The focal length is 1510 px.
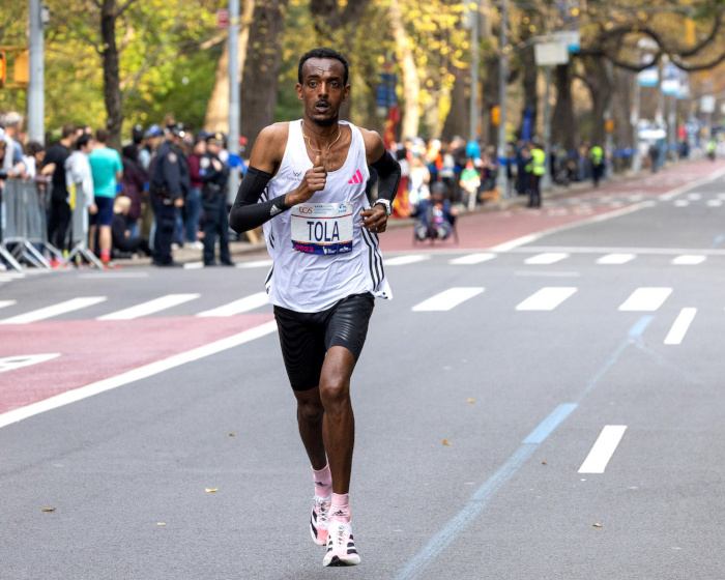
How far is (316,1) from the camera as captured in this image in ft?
110

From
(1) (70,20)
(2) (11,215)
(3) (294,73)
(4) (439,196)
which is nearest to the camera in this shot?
(2) (11,215)

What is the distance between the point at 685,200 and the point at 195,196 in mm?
28296

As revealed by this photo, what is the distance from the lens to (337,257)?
19.6 ft

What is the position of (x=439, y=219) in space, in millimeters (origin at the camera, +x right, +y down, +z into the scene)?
(1353, -1244, 26438)

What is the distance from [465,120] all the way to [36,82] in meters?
23.1

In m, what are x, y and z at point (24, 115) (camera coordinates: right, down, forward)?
(-11.44, -5.90, 51.00)

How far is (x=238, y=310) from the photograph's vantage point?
15797 millimetres

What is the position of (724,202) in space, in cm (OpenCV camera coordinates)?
(1125, -272, 4688)

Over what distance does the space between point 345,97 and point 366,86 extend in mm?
36912

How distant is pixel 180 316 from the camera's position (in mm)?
15305

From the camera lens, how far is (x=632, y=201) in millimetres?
47844

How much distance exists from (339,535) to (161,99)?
2320 inches

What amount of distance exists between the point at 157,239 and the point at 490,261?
4.87 meters

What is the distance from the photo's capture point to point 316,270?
596cm

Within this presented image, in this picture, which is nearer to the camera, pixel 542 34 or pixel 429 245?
pixel 429 245

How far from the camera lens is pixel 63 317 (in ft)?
50.5

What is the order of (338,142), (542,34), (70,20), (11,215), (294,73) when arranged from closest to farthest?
(338,142) → (11,215) → (70,20) → (294,73) → (542,34)

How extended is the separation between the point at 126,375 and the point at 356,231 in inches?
219

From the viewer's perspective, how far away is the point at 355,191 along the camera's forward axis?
5.99 metres

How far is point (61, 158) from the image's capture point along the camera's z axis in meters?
19.7

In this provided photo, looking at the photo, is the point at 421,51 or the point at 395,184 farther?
the point at 421,51

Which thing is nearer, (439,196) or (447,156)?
(439,196)
